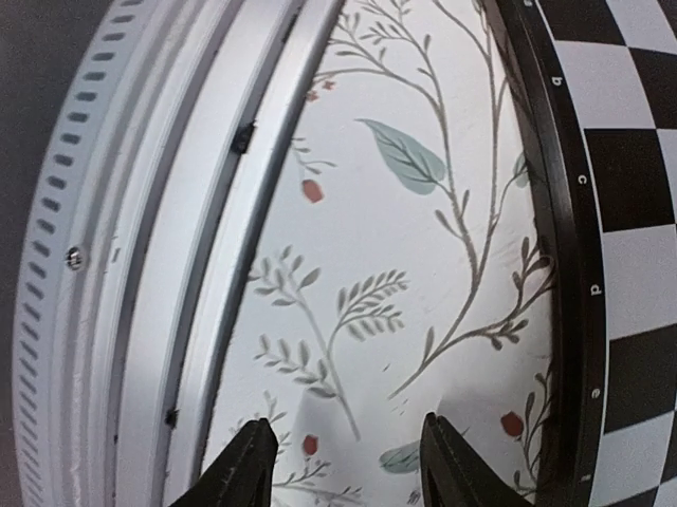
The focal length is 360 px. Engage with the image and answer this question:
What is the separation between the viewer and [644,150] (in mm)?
84

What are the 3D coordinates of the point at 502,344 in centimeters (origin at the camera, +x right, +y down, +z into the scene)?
(5.2, 3.0, 10.6)

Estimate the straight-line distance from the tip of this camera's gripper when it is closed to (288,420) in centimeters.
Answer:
3.0

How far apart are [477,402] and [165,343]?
11.4 centimetres

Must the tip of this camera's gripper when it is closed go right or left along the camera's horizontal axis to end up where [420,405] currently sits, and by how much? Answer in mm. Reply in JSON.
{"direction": "right", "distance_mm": 25}

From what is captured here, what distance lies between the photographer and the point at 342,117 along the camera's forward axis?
11.6cm

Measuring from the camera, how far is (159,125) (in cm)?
12.7

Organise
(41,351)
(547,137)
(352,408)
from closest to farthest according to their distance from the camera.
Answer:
(547,137) → (352,408) → (41,351)

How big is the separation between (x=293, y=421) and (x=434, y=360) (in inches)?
2.07

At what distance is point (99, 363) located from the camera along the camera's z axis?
12.8cm

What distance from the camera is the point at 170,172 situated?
125 millimetres

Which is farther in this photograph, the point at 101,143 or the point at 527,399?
the point at 101,143

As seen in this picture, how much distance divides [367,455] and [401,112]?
0.12 metres

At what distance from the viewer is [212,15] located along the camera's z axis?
0.414ft

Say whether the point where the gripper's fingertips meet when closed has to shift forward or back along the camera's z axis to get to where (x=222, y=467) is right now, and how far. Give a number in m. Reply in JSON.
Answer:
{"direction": "back", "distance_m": 0.026}

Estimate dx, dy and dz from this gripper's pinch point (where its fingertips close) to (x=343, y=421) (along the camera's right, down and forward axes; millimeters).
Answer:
(0, 5, 19)

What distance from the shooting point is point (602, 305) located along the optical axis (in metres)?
0.09

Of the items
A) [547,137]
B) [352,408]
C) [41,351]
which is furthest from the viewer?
[41,351]

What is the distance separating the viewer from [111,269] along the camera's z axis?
5.03 inches

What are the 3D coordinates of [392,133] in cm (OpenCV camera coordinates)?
(1.7, -3.9, 11.3)

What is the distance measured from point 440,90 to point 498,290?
0.07 metres

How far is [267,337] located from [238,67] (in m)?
0.10

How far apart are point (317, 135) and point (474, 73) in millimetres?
60

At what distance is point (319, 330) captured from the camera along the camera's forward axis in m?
0.12

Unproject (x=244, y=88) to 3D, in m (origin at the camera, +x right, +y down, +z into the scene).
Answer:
(-0.036, -0.061, 0.122)
